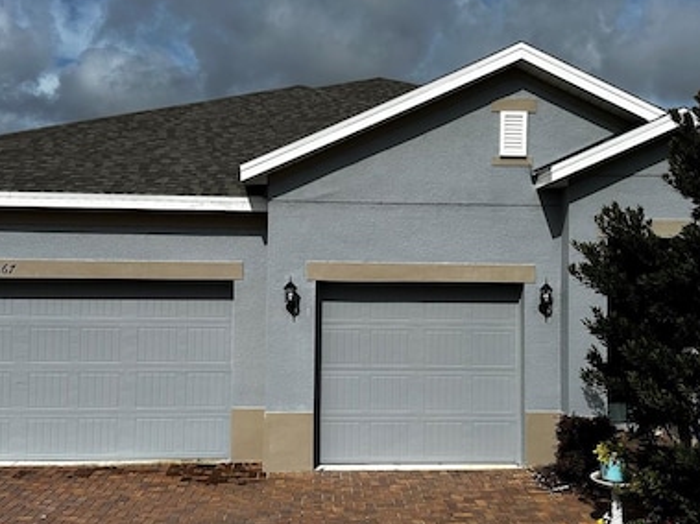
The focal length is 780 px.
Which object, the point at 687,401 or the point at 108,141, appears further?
the point at 108,141

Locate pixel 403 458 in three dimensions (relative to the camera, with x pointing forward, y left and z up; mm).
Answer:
(10790, -749, -2733)

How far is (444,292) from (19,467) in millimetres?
6328

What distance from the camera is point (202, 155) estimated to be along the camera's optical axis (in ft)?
41.1

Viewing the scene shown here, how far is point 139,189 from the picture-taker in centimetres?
1093

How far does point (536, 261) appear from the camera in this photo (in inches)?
423

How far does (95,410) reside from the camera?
1110 cm

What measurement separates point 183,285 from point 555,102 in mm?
5912

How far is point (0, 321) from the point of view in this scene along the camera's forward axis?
11.1 metres

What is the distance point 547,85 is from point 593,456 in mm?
5117

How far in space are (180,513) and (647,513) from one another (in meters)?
5.05

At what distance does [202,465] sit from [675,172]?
23.9 ft

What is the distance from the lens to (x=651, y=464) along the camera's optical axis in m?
7.13

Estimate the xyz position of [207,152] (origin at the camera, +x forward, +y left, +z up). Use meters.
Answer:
(12.75, 2.31, 1.79)

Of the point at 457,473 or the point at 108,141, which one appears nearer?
the point at 457,473

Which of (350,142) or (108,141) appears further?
(108,141)

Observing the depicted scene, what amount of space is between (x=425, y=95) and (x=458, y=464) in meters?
5.11

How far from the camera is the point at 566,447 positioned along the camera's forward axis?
9.82 m

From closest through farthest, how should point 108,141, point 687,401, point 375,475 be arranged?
point 687,401
point 375,475
point 108,141

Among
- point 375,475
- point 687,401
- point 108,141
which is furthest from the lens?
point 108,141

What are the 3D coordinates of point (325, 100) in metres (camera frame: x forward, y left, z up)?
(16.34, 0.49, 3.38)

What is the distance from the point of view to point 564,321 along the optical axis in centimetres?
1046

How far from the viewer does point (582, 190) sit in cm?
1036
